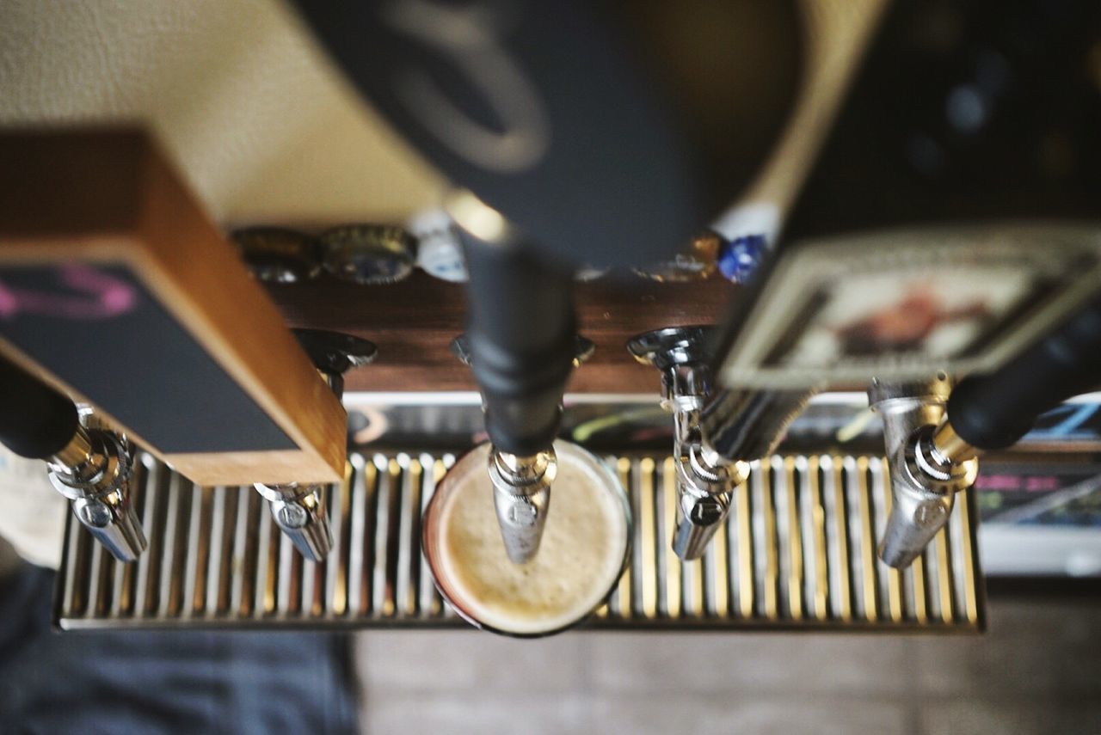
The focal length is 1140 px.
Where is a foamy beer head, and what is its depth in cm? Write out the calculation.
Pixel: (556, 560)
Edge pixels: (428, 562), (629, 529)
Apparent size = sqrt((629 - 428)^2 + (562 - 529)^2) = 204 px
Actual size: about 9.5 cm
Distance from the camera = focal length * actual size / apparent size = 1140 * 9.5 / 204 = 53.1 cm
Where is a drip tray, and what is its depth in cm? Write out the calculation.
Pixel: (391, 578)
Edge pixels: (67, 558), (972, 551)
Apparent size = sqrt((972 - 67)^2 + (558 - 551)^2) = 905 px
Actual size: about 47.8 cm
Distance from the camera = focal length * actual size / apparent size = 1140 * 47.8 / 905 = 60.2 cm
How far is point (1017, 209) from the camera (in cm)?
26.1
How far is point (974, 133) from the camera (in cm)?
25.7
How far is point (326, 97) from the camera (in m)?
0.372
